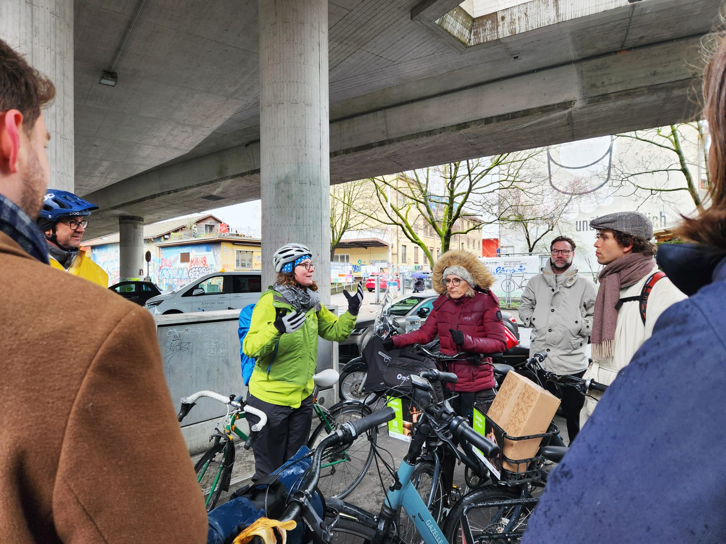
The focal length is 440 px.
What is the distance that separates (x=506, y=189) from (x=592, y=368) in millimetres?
17818

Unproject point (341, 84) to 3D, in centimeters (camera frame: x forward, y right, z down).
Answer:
(998, -49, -428)

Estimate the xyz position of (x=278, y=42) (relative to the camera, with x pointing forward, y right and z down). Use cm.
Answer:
(553, -107, -290)

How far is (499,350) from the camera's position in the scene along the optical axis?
12.2ft

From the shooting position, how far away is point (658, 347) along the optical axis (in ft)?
1.81

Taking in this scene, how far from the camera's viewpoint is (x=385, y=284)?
90.7 feet

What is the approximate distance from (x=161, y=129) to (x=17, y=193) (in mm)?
13037

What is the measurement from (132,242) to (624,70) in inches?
953

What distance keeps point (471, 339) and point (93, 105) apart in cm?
1157

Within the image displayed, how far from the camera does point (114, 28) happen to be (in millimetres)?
8078

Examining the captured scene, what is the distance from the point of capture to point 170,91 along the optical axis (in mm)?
10266

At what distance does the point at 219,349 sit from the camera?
4.78m

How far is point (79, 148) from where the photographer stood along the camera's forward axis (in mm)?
13742

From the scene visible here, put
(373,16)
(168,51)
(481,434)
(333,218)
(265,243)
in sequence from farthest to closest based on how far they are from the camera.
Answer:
(333,218)
(168,51)
(373,16)
(265,243)
(481,434)

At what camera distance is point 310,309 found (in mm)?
3488

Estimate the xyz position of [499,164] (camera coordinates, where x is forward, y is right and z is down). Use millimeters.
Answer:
(18703, 5811, -4602)

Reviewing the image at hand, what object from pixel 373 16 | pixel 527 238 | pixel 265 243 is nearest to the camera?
pixel 265 243

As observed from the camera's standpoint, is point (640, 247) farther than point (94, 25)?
No

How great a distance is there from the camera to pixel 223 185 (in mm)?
15680

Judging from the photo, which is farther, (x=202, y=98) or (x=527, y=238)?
(x=527, y=238)

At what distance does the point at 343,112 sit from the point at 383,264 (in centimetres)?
3709

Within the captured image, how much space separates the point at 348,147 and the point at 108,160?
9.14 m

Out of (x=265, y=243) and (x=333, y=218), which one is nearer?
(x=265, y=243)
